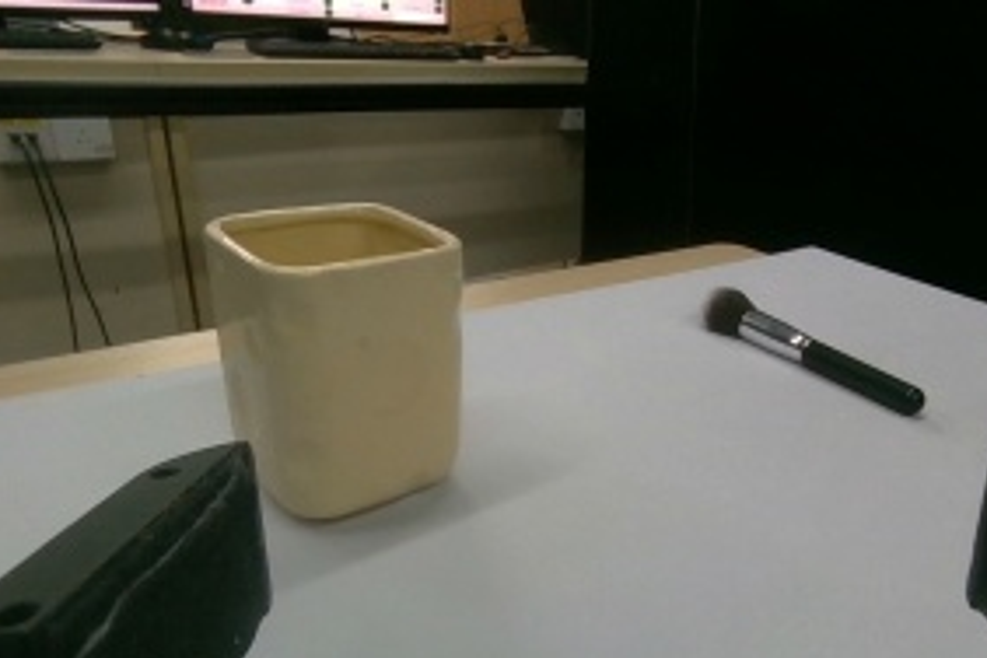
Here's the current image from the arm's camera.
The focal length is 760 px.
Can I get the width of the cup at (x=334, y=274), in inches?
4
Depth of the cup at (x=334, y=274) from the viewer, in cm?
26
